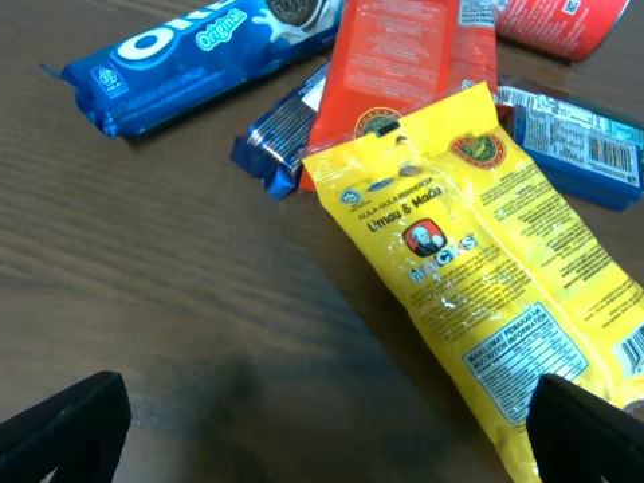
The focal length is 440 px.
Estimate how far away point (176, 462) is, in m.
0.160
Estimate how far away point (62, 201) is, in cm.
20.4
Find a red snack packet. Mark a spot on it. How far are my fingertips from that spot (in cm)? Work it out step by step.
Where the fingertips would meet: pixel (320, 396), depth ≈ 9.5 cm
Red snack packet: pixel (416, 44), depth ≈ 23.0 cm
Forward = object depth - fingertip depth = 23.0 - 9.5 = 13.5 cm
Right of the fingertips ≈ 4.9 cm
Down from the fingertips ≈ -13.8 cm
Straight-line distance = √(forward² + right² + down²) = √(13.5² + 4.9² + (-13.8)²) = 19.9 cm
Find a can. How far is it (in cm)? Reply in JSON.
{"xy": [565, 27], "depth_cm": 27.4}
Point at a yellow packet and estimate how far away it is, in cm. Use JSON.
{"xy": [526, 306], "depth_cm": 17.7}
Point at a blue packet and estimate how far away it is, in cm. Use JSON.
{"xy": [156, 74], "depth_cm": 20.6}
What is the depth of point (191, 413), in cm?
16.8
